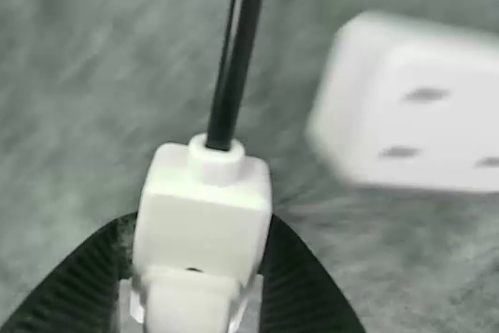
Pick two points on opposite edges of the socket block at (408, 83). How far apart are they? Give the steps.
True size ≈ 3.6 cm
Endpoints: (402, 187), (413, 19)
Size in pixels = √((413 − 402)² + (187 − 19)²) = 168 px
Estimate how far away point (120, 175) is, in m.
0.111
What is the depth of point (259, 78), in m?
0.096
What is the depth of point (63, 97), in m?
0.099
